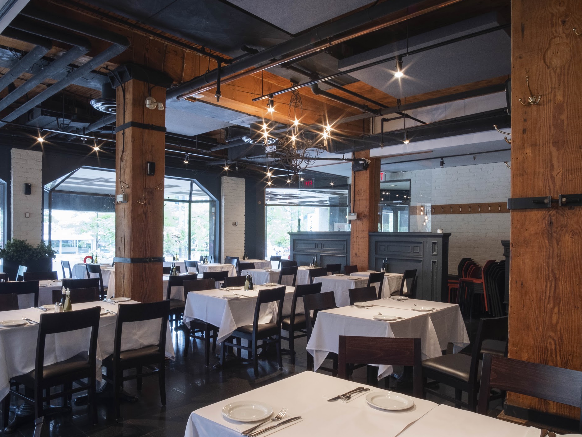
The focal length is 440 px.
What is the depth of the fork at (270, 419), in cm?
173.6
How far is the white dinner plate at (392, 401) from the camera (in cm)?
189.0
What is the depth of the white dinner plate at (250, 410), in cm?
178.0
